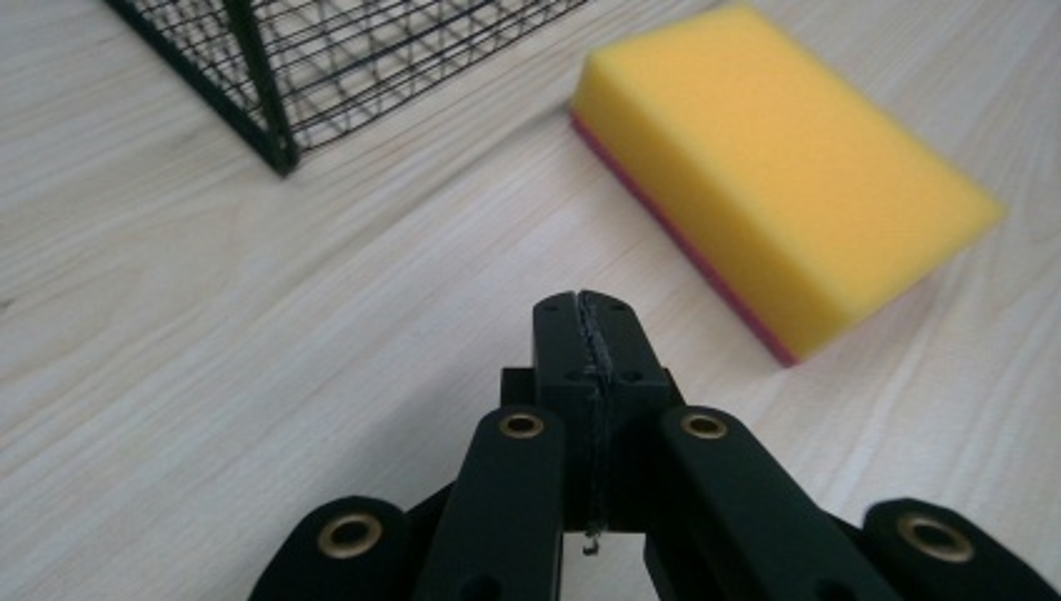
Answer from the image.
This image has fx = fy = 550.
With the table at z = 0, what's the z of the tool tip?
The tool tip's height over the table is 3.4 centimetres.
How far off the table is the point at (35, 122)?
The point at (35, 122) is 0.0 centimetres above the table.
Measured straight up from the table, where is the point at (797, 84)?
Relative to the table, the height of the point at (797, 84) is 3.0 centimetres.
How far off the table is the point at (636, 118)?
Relative to the table, the height of the point at (636, 118) is 2.4 centimetres.
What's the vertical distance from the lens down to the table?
The camera is 13.6 centimetres above the table.
